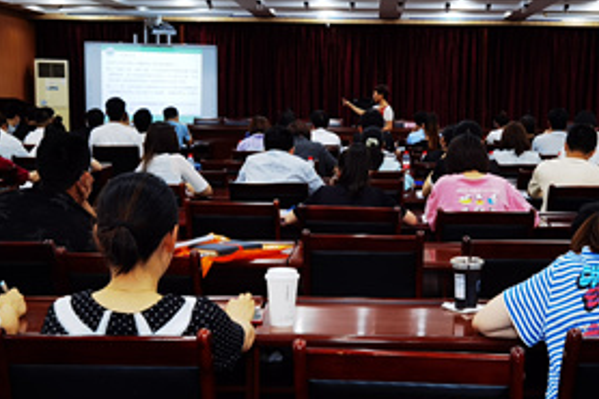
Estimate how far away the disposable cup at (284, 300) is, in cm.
272.1
